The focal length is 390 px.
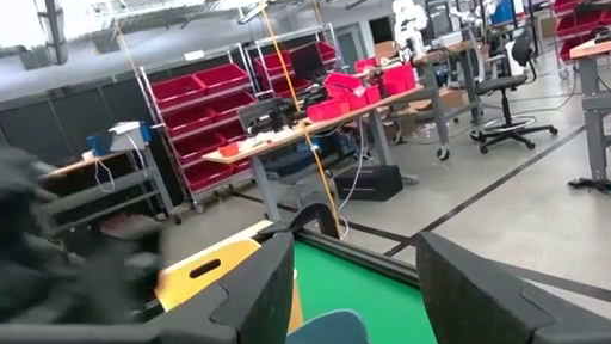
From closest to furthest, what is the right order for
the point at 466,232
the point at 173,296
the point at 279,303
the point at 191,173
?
the point at 279,303, the point at 173,296, the point at 466,232, the point at 191,173

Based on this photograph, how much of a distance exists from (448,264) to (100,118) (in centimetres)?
414.1

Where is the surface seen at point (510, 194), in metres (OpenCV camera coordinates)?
(1.278, 0.138, 2.356)

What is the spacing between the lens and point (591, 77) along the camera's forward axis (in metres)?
2.005

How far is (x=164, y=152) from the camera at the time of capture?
3.846 m

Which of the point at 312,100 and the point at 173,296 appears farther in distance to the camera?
the point at 312,100

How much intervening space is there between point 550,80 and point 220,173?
3828mm

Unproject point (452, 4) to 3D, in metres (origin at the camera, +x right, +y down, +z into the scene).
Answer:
(1.615, -1.835, 4.192)

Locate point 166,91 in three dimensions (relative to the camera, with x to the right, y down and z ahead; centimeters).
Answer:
(-134.9, -78.1, 379.7)

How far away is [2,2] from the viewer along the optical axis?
3.147 m

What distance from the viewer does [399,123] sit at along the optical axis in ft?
12.361

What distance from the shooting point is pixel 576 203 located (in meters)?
2.032

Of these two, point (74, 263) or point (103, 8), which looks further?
point (103, 8)

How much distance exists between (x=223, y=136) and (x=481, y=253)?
281.3cm

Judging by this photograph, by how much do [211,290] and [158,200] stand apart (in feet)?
13.286

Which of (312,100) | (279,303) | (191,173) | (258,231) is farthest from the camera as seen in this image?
(191,173)

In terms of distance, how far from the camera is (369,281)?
0.480m

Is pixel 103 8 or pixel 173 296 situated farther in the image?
pixel 103 8

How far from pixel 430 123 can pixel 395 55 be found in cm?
78.2

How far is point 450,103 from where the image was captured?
11.366 ft

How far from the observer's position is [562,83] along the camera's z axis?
4.132 metres

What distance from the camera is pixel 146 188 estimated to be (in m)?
3.820

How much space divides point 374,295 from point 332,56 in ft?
12.063
